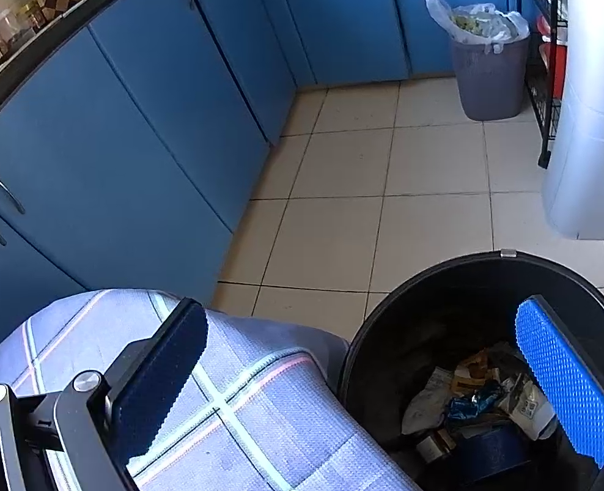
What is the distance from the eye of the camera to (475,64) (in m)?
0.896

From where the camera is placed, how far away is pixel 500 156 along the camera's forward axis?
96.3 cm

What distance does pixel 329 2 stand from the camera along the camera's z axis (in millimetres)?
1070

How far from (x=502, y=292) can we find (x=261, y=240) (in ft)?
2.810

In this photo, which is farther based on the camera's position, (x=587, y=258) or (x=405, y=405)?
(x=587, y=258)

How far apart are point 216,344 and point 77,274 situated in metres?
0.528

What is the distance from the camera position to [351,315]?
0.879 m

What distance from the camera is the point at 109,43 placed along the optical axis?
24.38 inches

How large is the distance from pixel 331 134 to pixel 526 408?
1098mm

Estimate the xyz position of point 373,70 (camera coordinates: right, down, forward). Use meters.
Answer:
(0.254, -0.645, 1.270)

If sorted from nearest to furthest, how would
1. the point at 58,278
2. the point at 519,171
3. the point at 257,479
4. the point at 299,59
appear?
the point at 257,479
the point at 58,278
the point at 519,171
the point at 299,59

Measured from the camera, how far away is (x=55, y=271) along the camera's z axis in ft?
1.869

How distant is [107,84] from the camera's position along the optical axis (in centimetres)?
64.0

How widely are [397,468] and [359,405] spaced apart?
0.128m

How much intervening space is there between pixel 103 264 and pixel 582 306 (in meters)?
0.753

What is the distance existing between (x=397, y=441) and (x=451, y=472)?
0.077 metres

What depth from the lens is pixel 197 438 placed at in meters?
0.204

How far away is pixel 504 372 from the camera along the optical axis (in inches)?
16.32

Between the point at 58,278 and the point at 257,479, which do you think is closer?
the point at 257,479

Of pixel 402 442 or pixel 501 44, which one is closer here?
pixel 402 442

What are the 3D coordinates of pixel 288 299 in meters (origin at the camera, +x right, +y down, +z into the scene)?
(-0.035, 0.137, 0.960)

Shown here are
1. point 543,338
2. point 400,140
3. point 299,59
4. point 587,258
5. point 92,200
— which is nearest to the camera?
point 543,338

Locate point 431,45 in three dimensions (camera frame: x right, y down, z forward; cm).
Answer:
(43.4, -68.7, 111.2)
